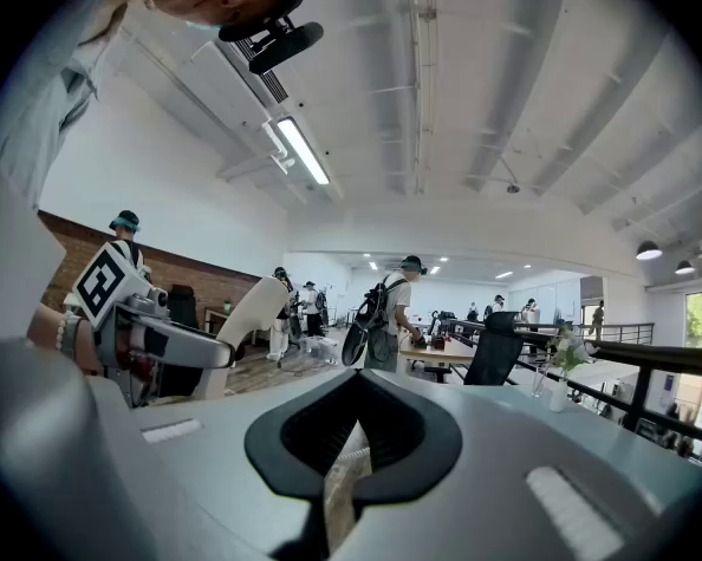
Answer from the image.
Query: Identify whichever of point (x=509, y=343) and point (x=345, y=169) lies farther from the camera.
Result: Point (x=345, y=169).
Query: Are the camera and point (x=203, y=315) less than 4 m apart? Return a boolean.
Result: True
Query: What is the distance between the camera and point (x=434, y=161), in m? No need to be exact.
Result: Approx. 2.5 m.
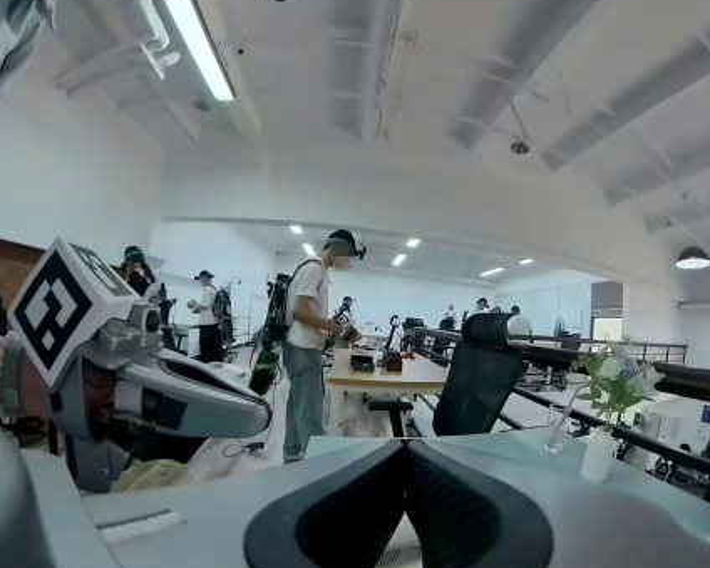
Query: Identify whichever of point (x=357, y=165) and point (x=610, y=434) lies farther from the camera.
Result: Point (x=357, y=165).
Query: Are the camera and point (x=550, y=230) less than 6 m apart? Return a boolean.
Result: True
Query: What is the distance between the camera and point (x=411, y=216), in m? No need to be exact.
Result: Approx. 3.1 m.
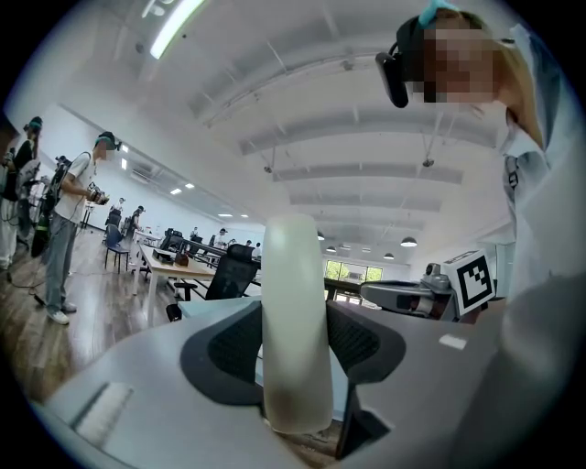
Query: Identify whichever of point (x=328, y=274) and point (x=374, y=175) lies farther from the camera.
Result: Point (x=328, y=274).
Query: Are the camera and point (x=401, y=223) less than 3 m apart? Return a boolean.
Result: False
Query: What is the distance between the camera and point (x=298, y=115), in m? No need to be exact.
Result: Approx. 2.2 m.
